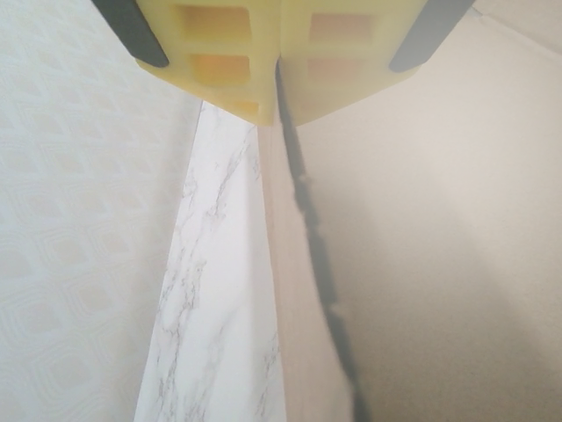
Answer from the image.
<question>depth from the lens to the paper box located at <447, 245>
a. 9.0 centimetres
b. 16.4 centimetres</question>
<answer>b</answer>
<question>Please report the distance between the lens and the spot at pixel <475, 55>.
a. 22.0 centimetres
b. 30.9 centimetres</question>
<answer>a</answer>
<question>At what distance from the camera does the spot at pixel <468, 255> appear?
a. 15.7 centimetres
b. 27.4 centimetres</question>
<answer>a</answer>
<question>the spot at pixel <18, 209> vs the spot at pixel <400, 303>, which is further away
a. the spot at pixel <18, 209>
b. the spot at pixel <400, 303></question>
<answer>a</answer>
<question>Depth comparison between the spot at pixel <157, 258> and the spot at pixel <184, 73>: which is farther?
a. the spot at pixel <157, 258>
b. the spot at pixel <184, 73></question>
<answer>a</answer>
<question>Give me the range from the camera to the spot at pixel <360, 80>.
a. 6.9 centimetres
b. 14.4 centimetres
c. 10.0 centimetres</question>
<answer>a</answer>
